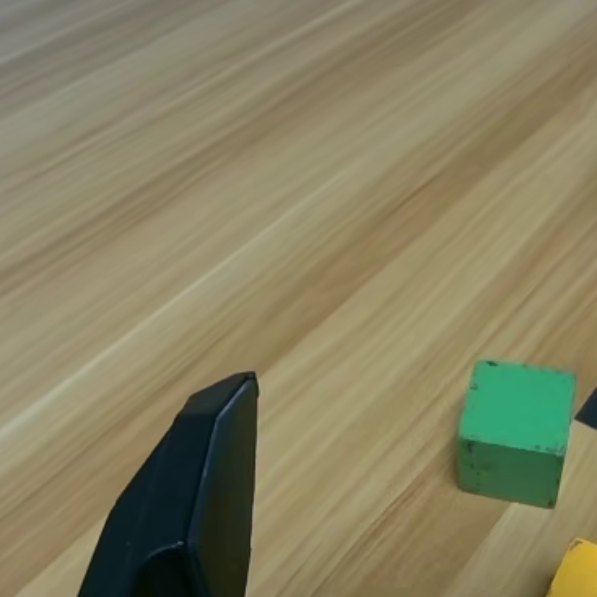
### Which of the yellow block seen at <592, 573> or the green block seen at <513, 438> leaves more empty space between itself and the bottom of the image?
the green block

### For someone looking through this camera's viewfinder, is the yellow block seen at <592, 573> on their right or left?
right

### Would cropping away the right half of this picture keep the green block seen at <513, 438> in view?
no

### To lose sight of the green block seen at <513, 438> as quickly as possible by panning, which way should the camera go, left or right?
left

